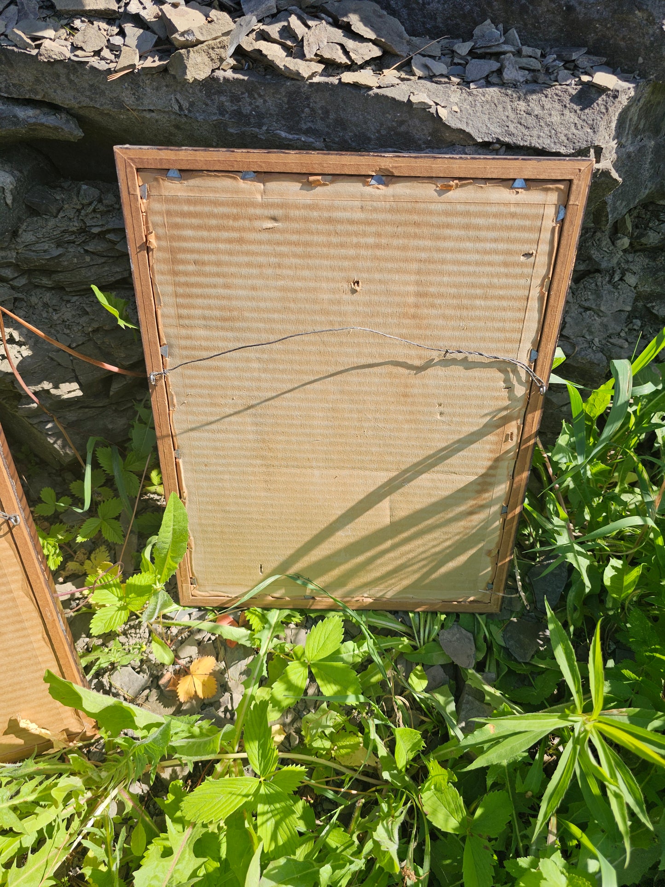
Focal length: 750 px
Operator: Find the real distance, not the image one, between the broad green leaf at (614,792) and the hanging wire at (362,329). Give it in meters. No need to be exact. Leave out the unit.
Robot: 0.52
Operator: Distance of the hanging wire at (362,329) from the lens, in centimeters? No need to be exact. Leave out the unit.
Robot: 83
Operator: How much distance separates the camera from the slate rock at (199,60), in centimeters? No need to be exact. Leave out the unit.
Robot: 81
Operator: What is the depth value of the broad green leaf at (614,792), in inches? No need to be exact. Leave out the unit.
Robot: 27
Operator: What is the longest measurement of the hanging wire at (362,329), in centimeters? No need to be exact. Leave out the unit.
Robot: 42
